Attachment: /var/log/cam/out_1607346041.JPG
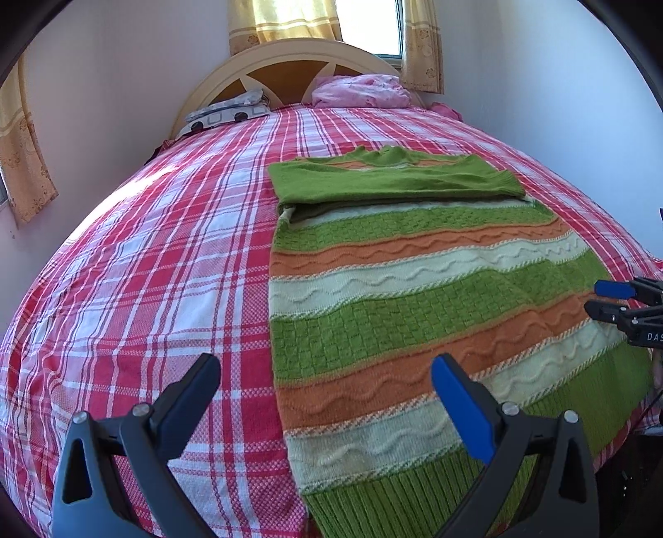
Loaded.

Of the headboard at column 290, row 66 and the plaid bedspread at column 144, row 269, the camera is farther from the headboard.
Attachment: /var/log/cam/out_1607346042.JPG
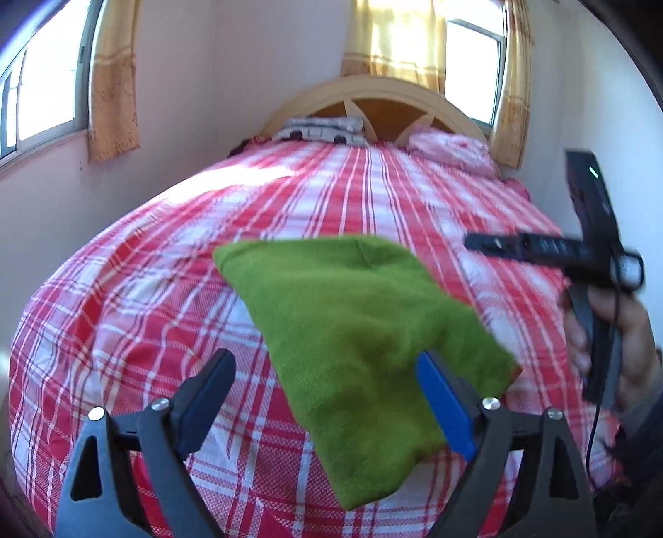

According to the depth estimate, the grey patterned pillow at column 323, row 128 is 139.6 centimetres from the camera.
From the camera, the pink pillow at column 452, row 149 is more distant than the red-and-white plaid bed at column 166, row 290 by 96.5 centimetres.
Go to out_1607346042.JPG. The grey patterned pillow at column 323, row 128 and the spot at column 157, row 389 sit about 162.5 centimetres from each other.
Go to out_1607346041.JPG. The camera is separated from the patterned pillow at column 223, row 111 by 119.5 centimetres.
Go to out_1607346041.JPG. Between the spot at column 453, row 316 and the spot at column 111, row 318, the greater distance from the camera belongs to the spot at column 111, row 318.
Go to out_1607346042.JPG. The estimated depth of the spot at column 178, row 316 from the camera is 25.9 centimetres.
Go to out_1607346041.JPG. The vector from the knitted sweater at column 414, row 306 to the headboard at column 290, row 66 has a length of 187.7 centimetres.
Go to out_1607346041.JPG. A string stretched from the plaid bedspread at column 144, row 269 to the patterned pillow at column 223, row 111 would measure 143.3 centimetres.
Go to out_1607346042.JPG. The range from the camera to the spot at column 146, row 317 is 25.2 centimetres.
